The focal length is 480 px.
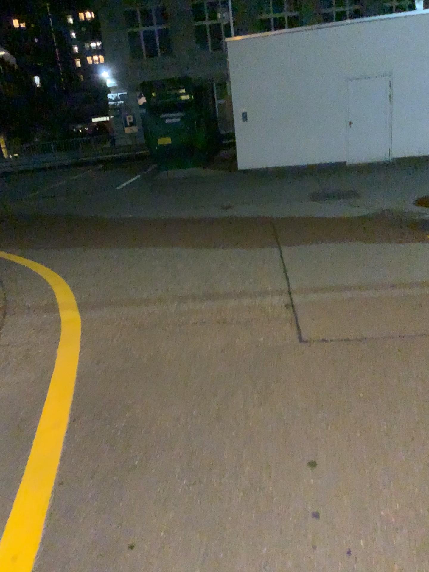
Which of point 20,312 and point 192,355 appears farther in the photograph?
point 20,312

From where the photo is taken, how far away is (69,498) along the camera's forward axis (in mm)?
1982

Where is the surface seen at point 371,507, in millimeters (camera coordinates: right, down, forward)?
(581, 840, 1756)

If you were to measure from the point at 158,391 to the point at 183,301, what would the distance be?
55.5 inches

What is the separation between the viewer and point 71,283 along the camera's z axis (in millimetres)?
4840

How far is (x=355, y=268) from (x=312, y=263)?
444 millimetres

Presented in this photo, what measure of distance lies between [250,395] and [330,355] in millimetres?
622

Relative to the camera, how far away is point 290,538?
1.68 m

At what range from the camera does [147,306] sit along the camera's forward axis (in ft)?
13.2

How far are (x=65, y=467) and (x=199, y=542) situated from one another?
0.79 meters

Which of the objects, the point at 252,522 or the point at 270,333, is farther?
the point at 270,333

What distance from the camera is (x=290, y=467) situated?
2.00 metres

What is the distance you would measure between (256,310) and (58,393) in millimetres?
1566

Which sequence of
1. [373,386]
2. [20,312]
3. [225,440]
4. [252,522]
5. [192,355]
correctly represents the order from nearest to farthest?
[252,522], [225,440], [373,386], [192,355], [20,312]

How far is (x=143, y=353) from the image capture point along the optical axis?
3166 mm

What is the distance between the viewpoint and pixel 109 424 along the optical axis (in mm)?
2434

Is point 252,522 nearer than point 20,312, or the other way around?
point 252,522

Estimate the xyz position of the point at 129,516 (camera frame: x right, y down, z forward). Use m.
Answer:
(-0.33, 0.92, 1.85)

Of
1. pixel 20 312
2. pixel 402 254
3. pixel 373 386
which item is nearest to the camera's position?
pixel 373 386

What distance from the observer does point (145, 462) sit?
2.13m

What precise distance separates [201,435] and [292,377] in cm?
67

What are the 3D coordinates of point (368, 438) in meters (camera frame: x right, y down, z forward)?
(0.69, 0.70, 2.11)

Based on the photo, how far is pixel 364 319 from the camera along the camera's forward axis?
3.28 m
